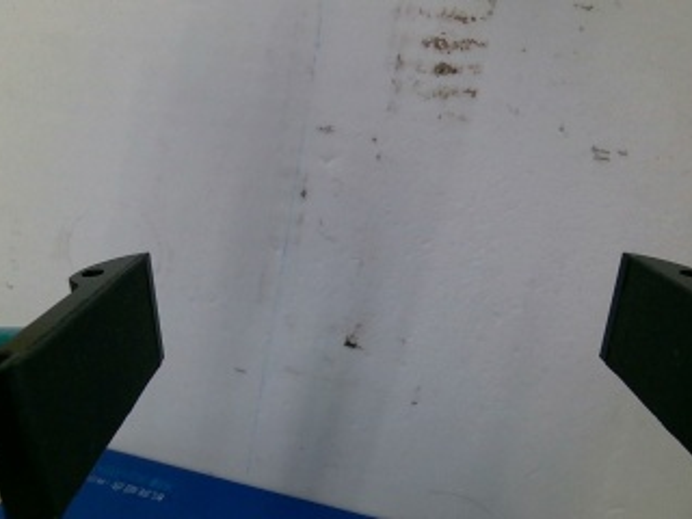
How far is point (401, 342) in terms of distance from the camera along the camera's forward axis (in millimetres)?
228

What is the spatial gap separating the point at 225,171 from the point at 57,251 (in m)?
0.097

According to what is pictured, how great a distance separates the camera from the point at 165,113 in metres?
0.225

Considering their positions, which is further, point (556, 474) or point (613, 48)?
point (556, 474)

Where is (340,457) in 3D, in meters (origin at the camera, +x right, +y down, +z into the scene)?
(-0.003, 0.100, 0.236)

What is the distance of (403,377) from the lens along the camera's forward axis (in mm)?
230

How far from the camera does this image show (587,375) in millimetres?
224

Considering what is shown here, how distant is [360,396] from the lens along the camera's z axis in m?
0.232

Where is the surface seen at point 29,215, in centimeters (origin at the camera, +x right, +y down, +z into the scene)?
(-16.1, -2.3, 23.5)

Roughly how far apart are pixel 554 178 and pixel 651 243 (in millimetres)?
54

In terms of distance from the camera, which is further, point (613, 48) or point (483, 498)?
point (483, 498)

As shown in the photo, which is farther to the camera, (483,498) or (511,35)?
(483,498)

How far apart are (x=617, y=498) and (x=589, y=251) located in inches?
4.82

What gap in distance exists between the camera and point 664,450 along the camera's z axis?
0.225m

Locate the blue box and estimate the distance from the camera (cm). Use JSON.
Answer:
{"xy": [206, 496], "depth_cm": 22.8}

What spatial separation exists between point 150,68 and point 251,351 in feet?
0.479

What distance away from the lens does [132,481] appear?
0.227 meters

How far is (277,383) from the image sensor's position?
0.234 m
